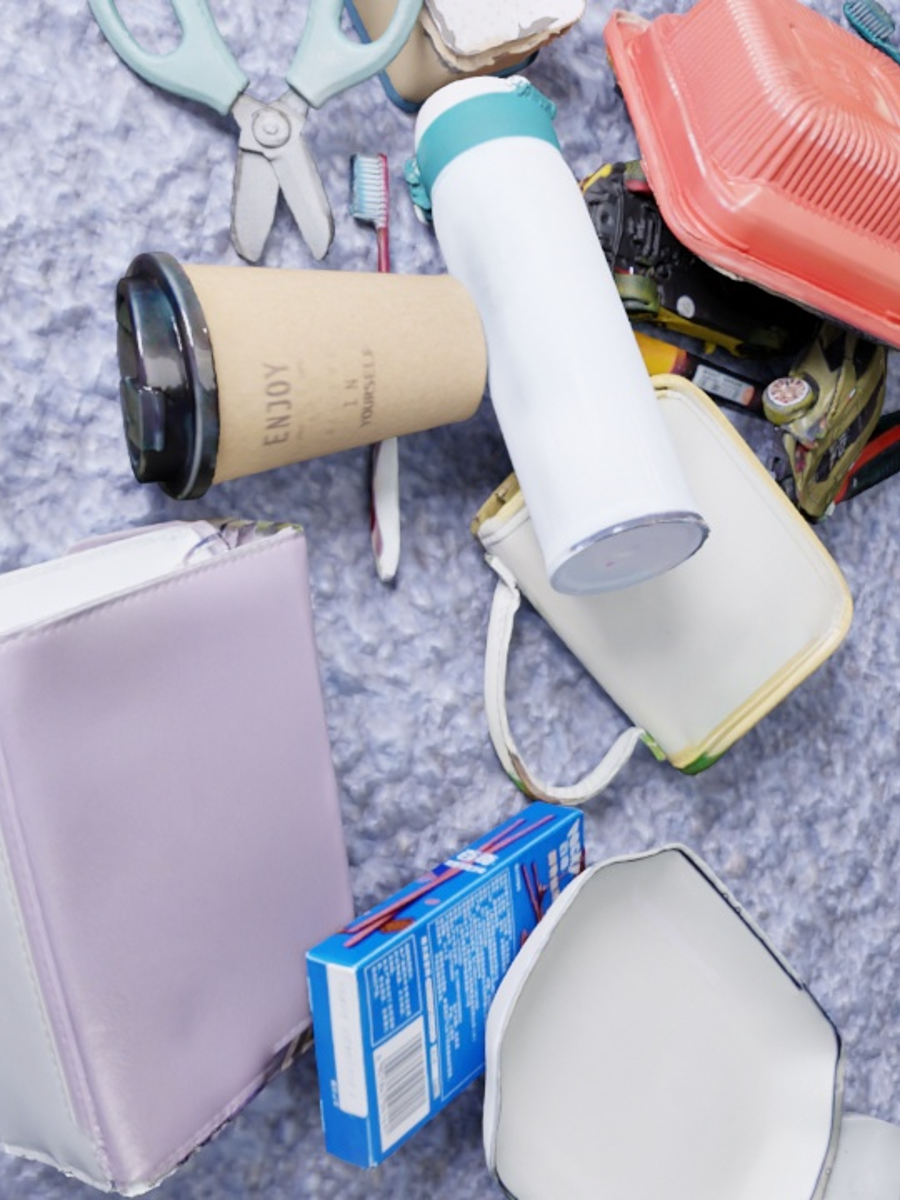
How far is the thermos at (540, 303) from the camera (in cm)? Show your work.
Edge pixels: (455, 84), (638, 584)
True span across the line of sight: about 22.2 cm
Apparent span = sqrt((638 - 455)^2 + (584 - 84)^2) = 532 px
Focal length: about 1530 px
Distance from the camera = focal length * true span / apparent span = 1530 * 22.2 / 532 = 63.8 cm
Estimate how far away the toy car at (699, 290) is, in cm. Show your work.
Edge pixels: (587, 176), (791, 355)
True span across the line of sight: about 13.2 cm
Apparent span = sqrt((791 - 587)^2 + (355 - 176)^2) = 271 px
Distance from the camera = focal length * true span / apparent span = 1530 * 13.2 / 271 = 74.5 cm
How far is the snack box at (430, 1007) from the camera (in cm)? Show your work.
Edge pixels: (318, 1077), (585, 843)
True span across the line of sight: about 14.4 cm
Apparent span = sqrt((585 - 318)^2 + (1077 - 843)^2) = 355 px
Distance from the camera = focal length * true span / apparent span = 1530 * 14.4 / 355 = 62.1 cm
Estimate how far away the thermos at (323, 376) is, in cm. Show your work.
Edge pixels: (119, 376), (486, 376)
True span across the line of sight: about 14.3 cm
Apparent span = 486 - 119 = 367 px
Distance from the camera = focal length * true span / apparent span = 1530 * 14.3 / 367 = 59.6 cm
